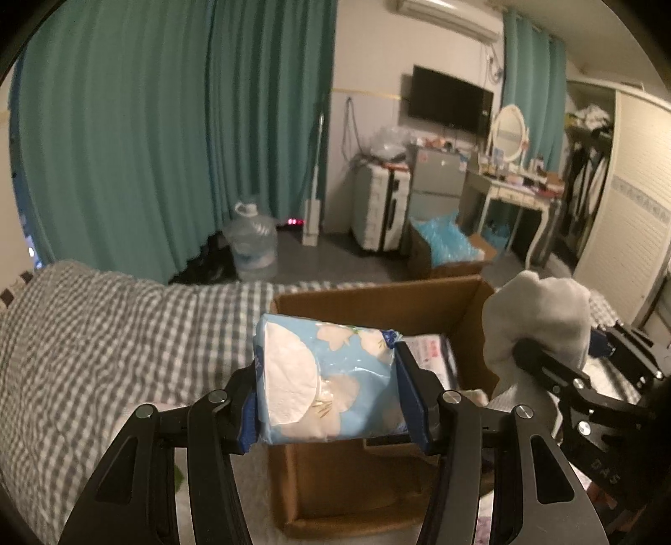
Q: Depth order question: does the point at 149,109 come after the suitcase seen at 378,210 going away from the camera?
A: no
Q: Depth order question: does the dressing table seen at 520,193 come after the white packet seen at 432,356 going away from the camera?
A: yes
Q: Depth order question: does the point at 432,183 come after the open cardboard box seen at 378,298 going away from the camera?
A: yes
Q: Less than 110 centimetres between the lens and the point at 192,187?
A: no
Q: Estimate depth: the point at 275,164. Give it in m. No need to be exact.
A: 1.79
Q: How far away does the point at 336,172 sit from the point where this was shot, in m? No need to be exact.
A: 1.84
